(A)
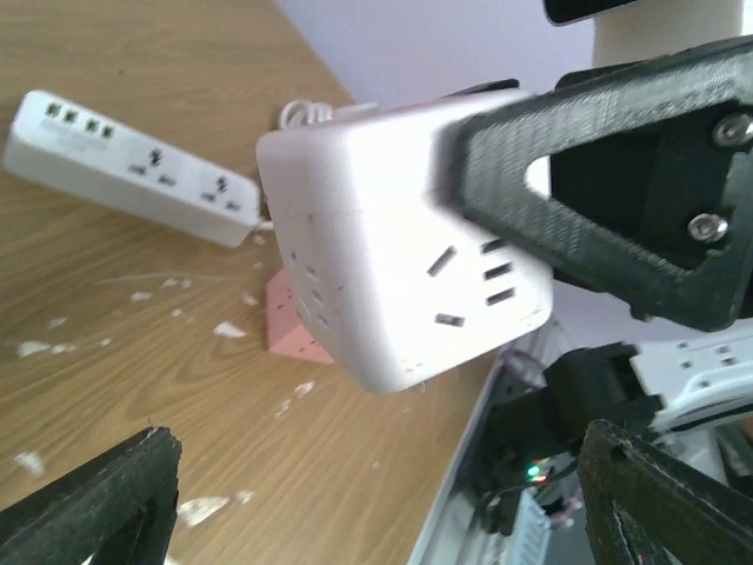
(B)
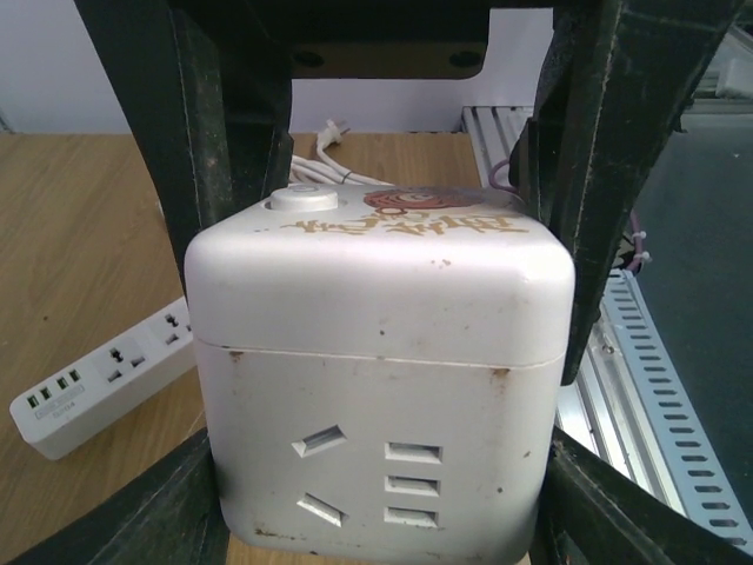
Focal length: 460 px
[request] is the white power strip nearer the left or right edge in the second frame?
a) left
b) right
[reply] a) left
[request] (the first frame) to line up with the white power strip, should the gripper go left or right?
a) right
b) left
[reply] b) left
